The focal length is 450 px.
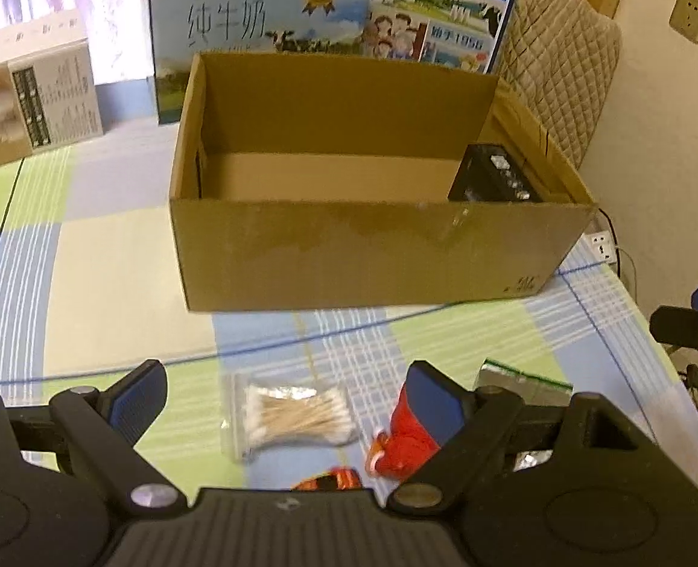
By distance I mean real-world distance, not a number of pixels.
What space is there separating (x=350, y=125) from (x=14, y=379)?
0.410 m

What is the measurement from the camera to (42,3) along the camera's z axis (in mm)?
900

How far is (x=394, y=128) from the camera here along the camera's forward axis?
480mm

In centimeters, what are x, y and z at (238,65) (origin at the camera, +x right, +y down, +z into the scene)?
(-10.1, -20.7, 38.2)

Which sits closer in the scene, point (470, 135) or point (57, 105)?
point (57, 105)

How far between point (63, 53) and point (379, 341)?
0.422 m

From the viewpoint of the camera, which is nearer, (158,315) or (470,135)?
(158,315)

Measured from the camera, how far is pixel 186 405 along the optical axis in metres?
0.302

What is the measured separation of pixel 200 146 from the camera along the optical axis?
1.203 feet

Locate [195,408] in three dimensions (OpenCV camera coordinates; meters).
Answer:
(-0.109, 0.092, 0.303)

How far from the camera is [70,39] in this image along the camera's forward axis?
35.3cm

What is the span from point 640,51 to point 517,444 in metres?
1.014

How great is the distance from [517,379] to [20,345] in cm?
40.2

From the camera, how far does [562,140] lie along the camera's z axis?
890 mm

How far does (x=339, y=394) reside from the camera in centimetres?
30.6

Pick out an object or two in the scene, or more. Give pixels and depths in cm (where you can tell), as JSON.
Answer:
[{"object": "white carton", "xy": [22, 88], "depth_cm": 34.6}, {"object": "checked table", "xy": [58, 260], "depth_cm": 34.8}, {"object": "red packet", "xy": [399, 444], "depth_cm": 28.4}, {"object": "silver foil pouch", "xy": [523, 384]}, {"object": "open cardboard box", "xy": [372, 260], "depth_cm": 32.7}]

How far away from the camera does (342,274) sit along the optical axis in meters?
0.335

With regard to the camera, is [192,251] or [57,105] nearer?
[192,251]
